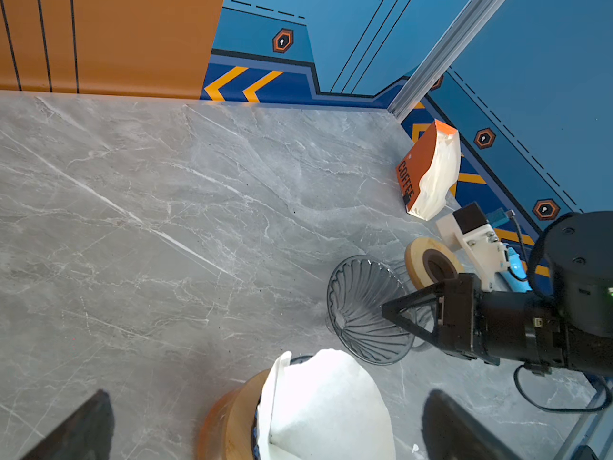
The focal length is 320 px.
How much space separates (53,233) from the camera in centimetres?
33.2

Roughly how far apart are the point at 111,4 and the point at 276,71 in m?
0.312

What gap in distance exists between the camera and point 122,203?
0.390 metres

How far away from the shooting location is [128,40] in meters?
0.447

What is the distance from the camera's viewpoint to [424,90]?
89.1cm

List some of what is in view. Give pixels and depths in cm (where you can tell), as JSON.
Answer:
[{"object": "wooden ring", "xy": [423, 264]}, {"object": "white paper coffee filter", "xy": [323, 431], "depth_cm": 25.1}, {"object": "dripper", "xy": [361, 307]}]

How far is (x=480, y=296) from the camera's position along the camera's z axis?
0.316m

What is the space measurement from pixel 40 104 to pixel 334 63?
1.807ft

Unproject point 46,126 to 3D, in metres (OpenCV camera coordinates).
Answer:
(-0.349, -0.130, 0.390)

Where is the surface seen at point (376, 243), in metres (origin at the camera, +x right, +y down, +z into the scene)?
(0.121, 0.022, 0.592)

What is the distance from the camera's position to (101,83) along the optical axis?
0.474m

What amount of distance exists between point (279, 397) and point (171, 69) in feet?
1.683

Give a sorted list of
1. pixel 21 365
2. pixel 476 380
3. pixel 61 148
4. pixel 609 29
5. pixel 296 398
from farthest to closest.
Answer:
pixel 609 29 > pixel 476 380 > pixel 61 148 > pixel 21 365 > pixel 296 398

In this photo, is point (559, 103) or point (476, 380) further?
point (559, 103)

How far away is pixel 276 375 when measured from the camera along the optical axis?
20.4 centimetres

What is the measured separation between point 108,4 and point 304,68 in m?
0.376

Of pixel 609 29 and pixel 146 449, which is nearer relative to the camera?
pixel 146 449

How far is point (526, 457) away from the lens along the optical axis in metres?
0.508
